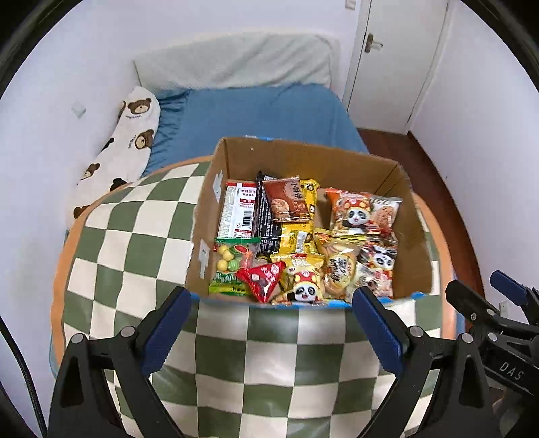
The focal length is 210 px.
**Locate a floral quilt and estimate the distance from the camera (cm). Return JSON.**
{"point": null, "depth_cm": null}

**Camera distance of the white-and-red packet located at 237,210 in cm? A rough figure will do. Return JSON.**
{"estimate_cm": 37}

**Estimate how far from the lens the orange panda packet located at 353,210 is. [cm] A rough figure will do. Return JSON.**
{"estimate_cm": 31}

